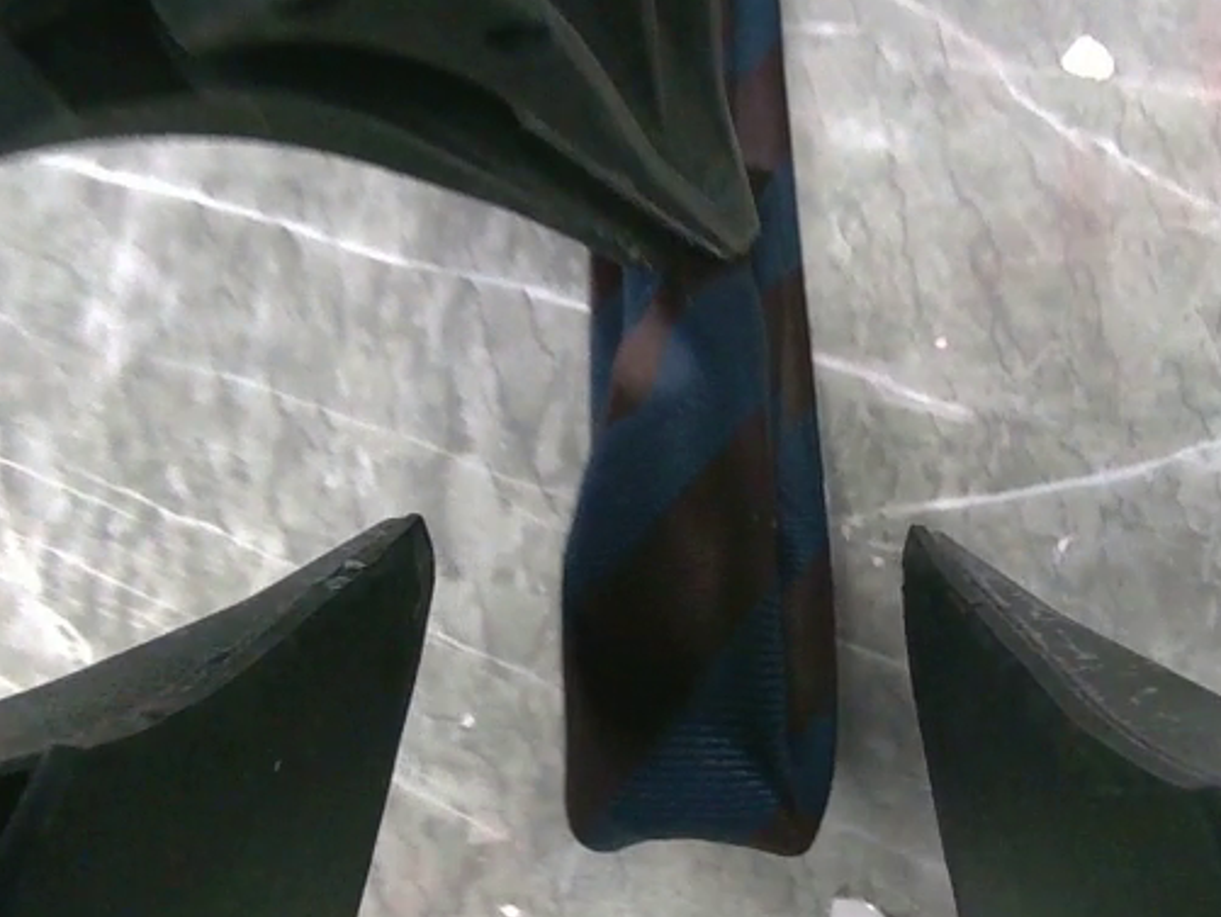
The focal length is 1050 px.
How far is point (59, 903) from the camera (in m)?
0.07
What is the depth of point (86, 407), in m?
0.26
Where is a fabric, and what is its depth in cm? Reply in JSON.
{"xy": [699, 560], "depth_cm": 16.3}
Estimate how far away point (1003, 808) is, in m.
0.10
